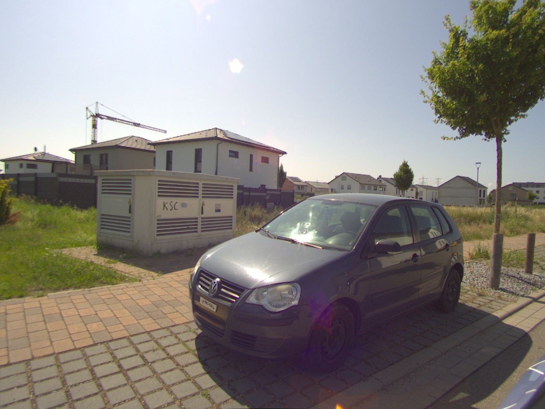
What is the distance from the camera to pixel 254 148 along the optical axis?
35582 mm

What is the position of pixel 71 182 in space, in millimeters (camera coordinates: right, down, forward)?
(-10424, -1114, 17381)

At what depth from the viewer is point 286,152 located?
39586 mm

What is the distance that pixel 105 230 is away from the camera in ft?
25.7

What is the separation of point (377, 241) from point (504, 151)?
14.0ft

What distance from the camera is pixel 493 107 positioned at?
21.9 feet

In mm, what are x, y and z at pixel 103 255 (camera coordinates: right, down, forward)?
(-3370, 973, 6694)

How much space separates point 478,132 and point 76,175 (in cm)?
1786

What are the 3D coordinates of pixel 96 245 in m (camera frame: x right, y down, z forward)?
(-3.95, 0.88, 7.55)

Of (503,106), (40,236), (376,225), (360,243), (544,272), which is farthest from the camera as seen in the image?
(40,236)

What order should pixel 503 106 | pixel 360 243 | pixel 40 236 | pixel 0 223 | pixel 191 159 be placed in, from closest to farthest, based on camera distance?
pixel 360 243 < pixel 503 106 < pixel 40 236 < pixel 0 223 < pixel 191 159

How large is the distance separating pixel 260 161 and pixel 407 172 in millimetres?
17019

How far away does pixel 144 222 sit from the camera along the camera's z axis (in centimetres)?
703

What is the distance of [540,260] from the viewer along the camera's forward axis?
334 inches

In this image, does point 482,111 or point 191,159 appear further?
point 191,159

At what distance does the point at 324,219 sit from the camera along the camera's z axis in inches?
188

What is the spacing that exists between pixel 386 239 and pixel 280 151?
35.1 metres

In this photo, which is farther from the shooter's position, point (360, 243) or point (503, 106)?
point (503, 106)

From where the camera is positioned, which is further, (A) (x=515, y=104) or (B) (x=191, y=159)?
(B) (x=191, y=159)

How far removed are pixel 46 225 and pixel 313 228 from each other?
890 cm

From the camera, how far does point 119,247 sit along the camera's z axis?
739 cm

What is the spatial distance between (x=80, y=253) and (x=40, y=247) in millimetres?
1019

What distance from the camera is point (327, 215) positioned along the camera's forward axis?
4.80 metres
